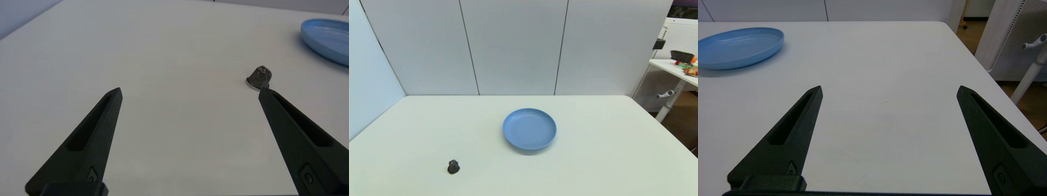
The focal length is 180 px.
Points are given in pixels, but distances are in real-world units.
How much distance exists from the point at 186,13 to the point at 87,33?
0.254 metres

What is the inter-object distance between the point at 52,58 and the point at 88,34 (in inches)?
3.78

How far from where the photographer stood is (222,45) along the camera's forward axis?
0.368 metres

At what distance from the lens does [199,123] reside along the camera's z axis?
219mm

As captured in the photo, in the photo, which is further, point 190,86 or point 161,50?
point 161,50

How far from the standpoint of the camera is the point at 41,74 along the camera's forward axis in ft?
0.885

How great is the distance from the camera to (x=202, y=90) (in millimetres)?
263

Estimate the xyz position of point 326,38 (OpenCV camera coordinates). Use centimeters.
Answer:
(35.7, -14.1, 41.5)

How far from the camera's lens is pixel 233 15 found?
1.638 feet

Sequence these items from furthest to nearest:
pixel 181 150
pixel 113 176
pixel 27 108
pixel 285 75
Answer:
pixel 285 75
pixel 27 108
pixel 181 150
pixel 113 176

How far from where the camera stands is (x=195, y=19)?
0.458 meters

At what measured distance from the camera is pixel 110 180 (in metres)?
0.166

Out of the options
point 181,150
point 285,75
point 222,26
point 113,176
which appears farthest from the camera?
point 222,26

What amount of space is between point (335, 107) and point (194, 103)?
0.206 m

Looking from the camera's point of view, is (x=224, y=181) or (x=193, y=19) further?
(x=193, y=19)

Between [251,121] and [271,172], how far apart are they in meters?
0.067

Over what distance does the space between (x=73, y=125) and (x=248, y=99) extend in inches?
8.95

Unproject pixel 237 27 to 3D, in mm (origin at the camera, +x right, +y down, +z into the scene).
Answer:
(154, -173, 442)

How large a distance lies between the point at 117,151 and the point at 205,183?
0.093m

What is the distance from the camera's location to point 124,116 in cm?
22.0

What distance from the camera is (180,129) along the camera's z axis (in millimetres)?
211

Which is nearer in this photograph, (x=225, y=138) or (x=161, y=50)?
(x=225, y=138)

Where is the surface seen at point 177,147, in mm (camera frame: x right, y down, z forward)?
(4, 53, 194)
